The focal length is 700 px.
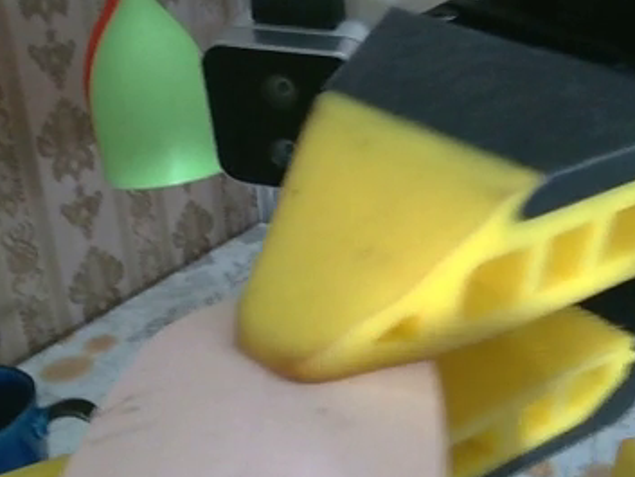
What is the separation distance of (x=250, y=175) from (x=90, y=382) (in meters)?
0.41

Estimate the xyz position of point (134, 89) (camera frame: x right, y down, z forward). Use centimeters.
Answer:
(-10.7, -8.7, 41.3)

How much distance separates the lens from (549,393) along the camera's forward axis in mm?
116

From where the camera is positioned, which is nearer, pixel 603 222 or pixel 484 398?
pixel 603 222

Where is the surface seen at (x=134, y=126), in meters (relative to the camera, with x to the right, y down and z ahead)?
(-0.108, -0.066, 0.417)

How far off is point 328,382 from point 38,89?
56.8 centimetres

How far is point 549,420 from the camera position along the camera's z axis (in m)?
0.12

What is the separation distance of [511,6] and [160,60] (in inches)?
12.43

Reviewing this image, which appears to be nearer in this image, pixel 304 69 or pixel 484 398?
pixel 484 398

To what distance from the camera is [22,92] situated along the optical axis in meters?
0.57

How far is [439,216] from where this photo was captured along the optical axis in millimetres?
78

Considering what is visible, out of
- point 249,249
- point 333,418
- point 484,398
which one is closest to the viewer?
point 333,418

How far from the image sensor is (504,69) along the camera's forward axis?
9.5 centimetres

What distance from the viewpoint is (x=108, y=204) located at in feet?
2.18

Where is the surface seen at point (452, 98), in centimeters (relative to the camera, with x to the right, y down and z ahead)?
(1.7, -1.8, 8.9)

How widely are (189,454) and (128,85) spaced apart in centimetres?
37.0

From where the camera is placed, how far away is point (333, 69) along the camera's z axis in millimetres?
164

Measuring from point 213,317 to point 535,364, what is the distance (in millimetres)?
57

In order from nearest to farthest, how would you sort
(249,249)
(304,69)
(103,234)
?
(304,69) < (103,234) < (249,249)

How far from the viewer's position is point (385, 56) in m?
0.10

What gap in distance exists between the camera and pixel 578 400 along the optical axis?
0.397ft

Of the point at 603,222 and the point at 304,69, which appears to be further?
the point at 304,69
